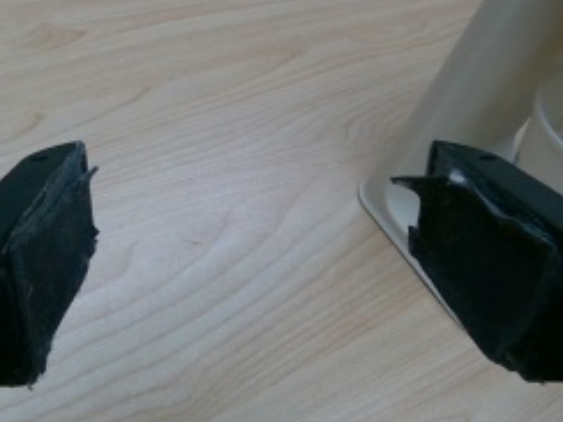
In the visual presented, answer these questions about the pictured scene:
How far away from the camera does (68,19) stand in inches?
12.20

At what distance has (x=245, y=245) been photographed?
0.817ft

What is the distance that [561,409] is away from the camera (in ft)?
0.798

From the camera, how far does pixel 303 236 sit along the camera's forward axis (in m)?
0.261

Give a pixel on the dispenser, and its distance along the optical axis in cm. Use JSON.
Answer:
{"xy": [483, 58], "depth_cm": 19.9}

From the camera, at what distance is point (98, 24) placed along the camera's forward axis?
31.5cm

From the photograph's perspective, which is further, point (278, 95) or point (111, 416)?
point (278, 95)

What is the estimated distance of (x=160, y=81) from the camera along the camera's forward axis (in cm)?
29.9

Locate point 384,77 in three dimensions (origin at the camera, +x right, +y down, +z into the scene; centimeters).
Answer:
(7.0, -9.3, 35.1)

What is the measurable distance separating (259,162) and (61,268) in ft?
0.657

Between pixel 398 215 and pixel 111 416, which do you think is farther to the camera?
pixel 398 215

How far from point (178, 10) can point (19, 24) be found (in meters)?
0.107

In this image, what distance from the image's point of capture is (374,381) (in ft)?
0.746

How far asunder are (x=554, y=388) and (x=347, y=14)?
27.9 cm

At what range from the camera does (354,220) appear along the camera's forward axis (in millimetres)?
275

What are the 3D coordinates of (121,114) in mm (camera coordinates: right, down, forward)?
(-92, -55, 276)

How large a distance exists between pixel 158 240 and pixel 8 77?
5.47 inches

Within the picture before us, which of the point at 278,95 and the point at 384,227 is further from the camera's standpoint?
the point at 278,95
